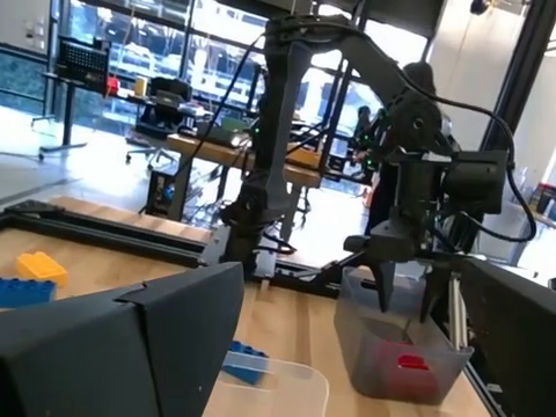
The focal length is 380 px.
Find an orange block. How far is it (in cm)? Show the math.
Location: (38, 266)
Opposite edges: (16, 261), (66, 272)
Span in pixels = √((66 - 16)² + (272 - 261)²) = 51 px
Actual span ≈ 6.5 cm
Distance = focal length × actual span / span in pixels = 380 × 6.5 / 51 = 48.4 cm
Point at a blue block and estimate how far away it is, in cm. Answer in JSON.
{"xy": [7, 293], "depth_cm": 42.2}
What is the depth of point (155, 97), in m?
3.384
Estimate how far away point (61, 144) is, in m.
3.823
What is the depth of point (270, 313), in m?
0.566
